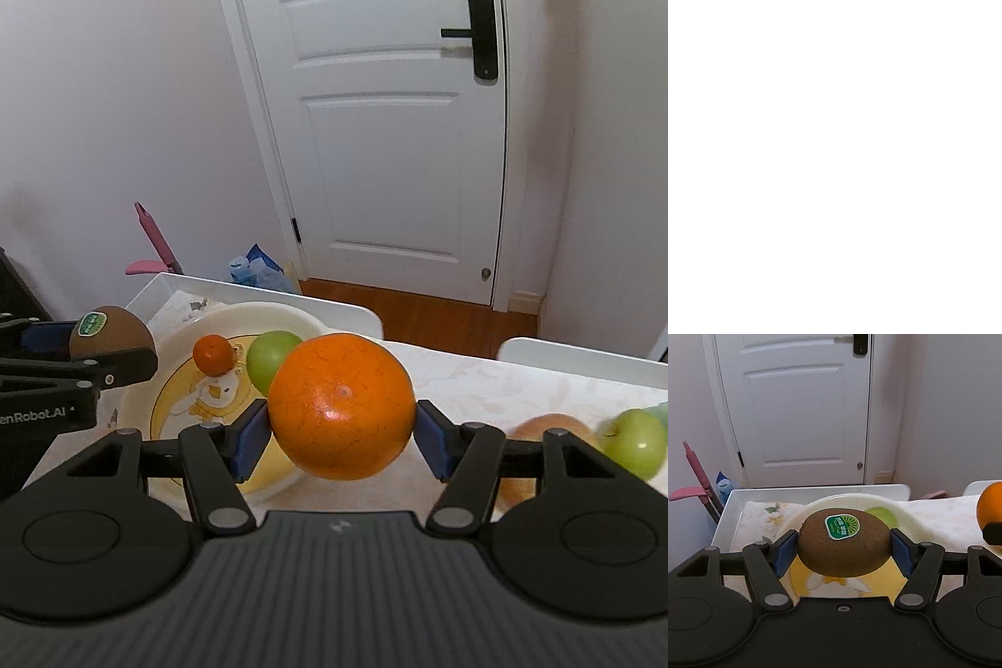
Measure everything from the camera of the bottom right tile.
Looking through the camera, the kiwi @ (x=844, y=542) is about 13 cm away.
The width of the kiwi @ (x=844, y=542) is 6 cm.
